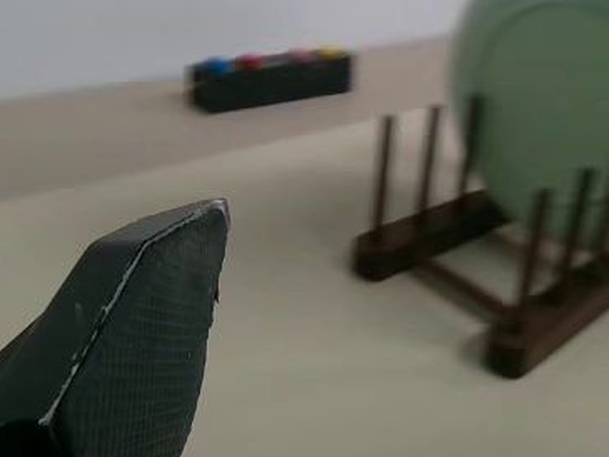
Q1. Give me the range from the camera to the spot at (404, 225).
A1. Roughly 40.1 cm from the viewpoint.

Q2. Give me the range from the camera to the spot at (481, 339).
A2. Roughly 33.2 cm from the viewpoint.

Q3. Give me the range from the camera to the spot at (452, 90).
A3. Roughly 41.6 cm from the viewpoint.

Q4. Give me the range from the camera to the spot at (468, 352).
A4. Roughly 32.2 cm from the viewpoint.

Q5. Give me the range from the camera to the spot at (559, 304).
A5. Roughly 33.4 cm from the viewpoint.

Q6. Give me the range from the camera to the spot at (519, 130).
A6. Roughly 38.1 cm from the viewpoint.

